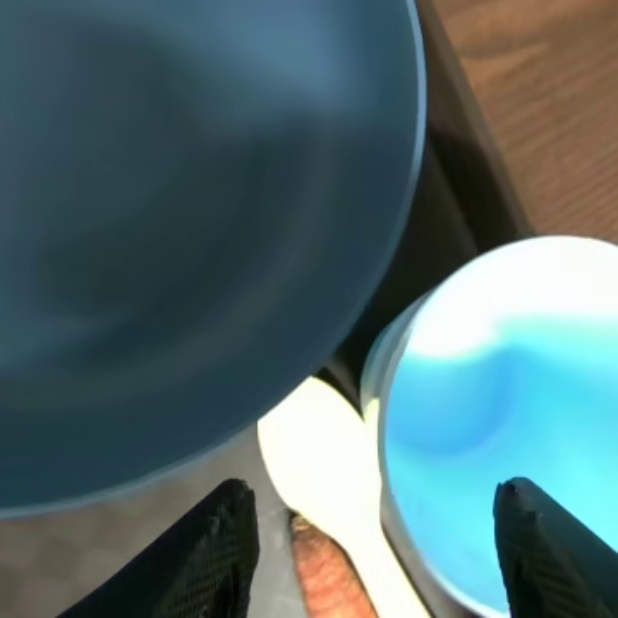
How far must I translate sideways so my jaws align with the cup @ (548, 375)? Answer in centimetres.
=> 5.5 cm right, roughly.
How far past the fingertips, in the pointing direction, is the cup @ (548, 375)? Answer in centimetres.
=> 7.4 cm along the approach axis.
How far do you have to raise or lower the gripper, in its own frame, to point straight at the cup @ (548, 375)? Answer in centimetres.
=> Shift 2.0 cm down.
